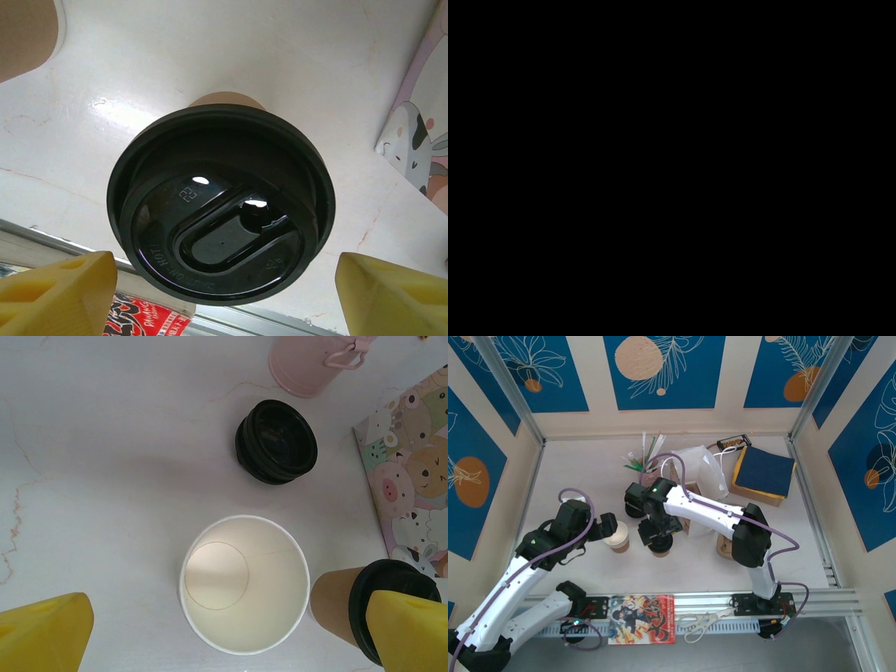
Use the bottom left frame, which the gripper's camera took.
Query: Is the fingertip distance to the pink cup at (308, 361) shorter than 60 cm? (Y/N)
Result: Y
